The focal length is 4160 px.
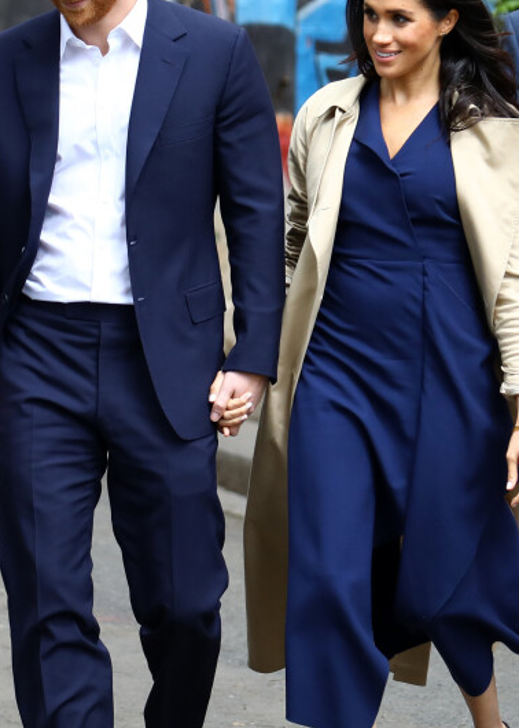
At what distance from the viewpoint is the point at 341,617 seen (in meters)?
8.47

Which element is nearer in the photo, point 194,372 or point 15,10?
point 194,372

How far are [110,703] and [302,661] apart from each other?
41 cm

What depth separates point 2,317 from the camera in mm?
8711

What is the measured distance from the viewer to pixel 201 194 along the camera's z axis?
8.76 metres

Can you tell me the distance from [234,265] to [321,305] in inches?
8.3

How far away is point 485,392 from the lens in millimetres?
8797

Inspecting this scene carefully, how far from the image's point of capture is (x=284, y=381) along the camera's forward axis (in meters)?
8.84

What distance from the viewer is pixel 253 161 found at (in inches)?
346

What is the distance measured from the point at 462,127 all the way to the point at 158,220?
0.69 metres

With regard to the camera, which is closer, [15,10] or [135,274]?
[135,274]

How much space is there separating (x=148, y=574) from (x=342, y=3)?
42.1ft

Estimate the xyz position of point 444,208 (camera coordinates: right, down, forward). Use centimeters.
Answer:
(39, -33, 870)

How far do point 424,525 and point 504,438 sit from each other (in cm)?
31

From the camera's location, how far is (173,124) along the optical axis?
28.2 feet

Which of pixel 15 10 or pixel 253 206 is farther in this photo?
pixel 15 10

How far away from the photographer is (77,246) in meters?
8.58

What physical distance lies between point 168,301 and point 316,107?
0.68 m

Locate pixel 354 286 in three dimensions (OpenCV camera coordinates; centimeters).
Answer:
(20, -16, 874)

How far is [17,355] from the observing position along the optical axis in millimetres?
8680

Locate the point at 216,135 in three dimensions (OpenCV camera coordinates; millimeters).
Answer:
(-91, -483, 8787)
